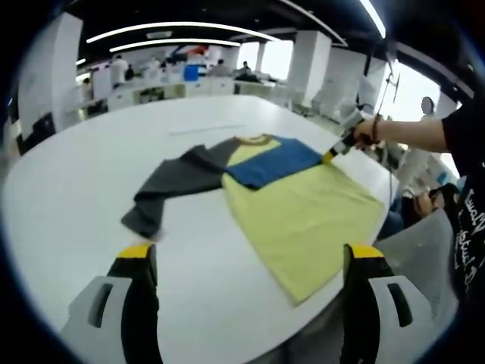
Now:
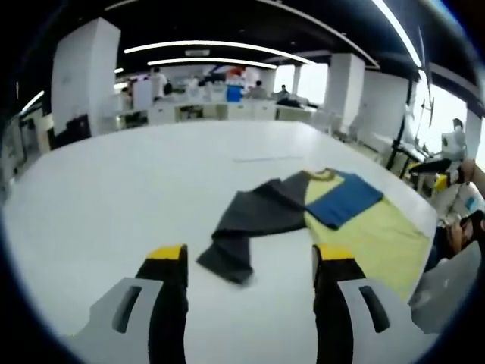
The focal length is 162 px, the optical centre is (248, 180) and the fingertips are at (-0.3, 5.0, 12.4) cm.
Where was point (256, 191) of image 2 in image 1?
[180, 158]
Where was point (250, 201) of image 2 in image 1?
[173, 167]
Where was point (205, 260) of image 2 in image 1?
[126, 220]
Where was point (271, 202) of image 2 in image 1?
[192, 166]
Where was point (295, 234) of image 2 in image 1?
[210, 194]
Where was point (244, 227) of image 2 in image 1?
[160, 189]
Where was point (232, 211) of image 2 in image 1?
[154, 177]
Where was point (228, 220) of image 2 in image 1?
[149, 184]
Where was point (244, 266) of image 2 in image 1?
[152, 222]
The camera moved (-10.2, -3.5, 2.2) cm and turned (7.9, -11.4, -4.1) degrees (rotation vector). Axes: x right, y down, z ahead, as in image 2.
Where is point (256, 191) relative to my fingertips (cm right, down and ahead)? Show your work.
Same point in image 1: (180, 158)
Lens distortion: too large to triangulate
Estimated depth ≈ 36.1 cm
Right of the camera = (x − centre x) × depth ÷ focal length = (256 − 248) × 36.1 ÷ 162 = 1.8 cm
Down from the camera = (y − centre y) × depth ÷ focal length = (191 − 180) × 36.1 ÷ 162 = 2.5 cm
Offset = (right, down, depth) − fingertips = (1.8, 2.5, 36.1) − (-0.3, 5.0, 12.4) = (2.1, -2.5, 23.7) cm
Between the fingers? no
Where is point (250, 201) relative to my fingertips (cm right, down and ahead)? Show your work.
Same point in image 1: (173, 167)
Lens distortion: too large to triangulate
Estimated depth ≈ 33.6 cm
Right of the camera = (x − centre x) × depth ÷ focal length = (250 − 248) × 33.6 ÷ 162 = 0.4 cm
Down from the camera = (y − centre y) × depth ÷ focal length = (201 − 180) × 33.6 ÷ 162 = 4.4 cm
Offset = (right, down, depth) − fingertips = (0.4, 4.4, 33.6) − (-0.3, 5.0, 12.4) = (0.7, -0.6, 21.2) cm
Between the fingers? no
